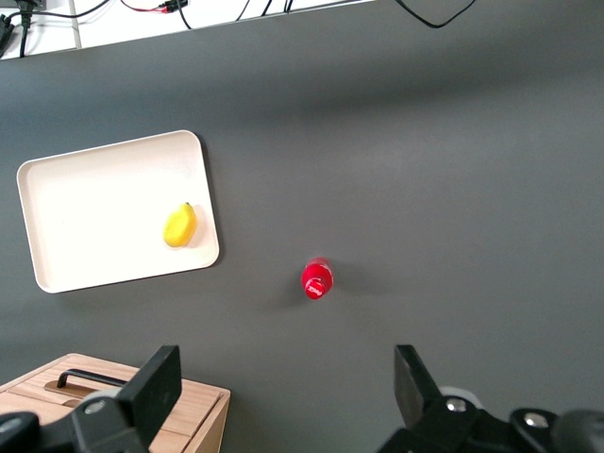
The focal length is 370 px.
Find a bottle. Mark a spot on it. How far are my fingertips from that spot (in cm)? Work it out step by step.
Where the fingertips would meet: pixel (283, 352), depth: about 15.5 cm
Bottle: pixel (317, 276), depth: about 55.6 cm
Forward = object depth - fingertip depth = 55.6 - 15.5 = 40.1 cm
Right of the fingertips: about 2.7 cm
Down from the fingertips: about 2.1 cm
Distance = sqrt(forward^2 + right^2 + down^2) = sqrt(40.1^2 + 2.7^2 + 2.1^2) = 40.2 cm
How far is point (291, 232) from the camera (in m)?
0.693
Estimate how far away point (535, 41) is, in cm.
66.8
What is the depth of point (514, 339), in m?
0.679
